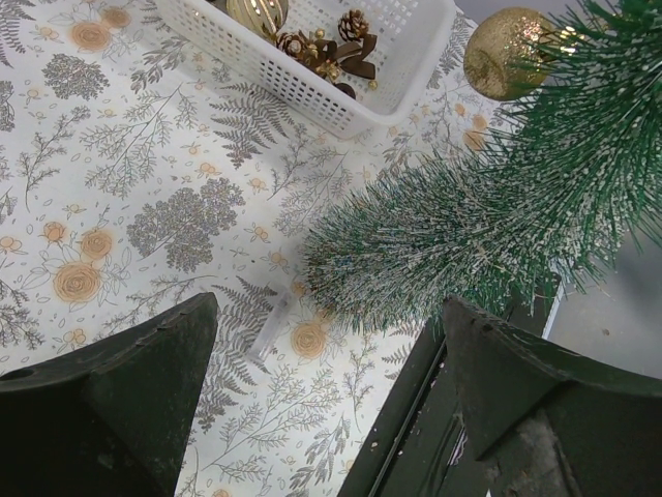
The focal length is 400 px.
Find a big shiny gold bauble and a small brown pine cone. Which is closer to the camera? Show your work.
Big shiny gold bauble: at (500, 44), depth: about 16.5 cm
Small brown pine cone: at (353, 25), depth: about 55.0 cm
Compare the depths: 16.5 < 55.0
Closer to the camera: big shiny gold bauble
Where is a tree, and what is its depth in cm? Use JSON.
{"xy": [380, 271], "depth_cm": 29.5}
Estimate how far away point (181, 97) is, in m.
0.477
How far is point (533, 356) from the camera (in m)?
0.089
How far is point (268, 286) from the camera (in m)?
0.449
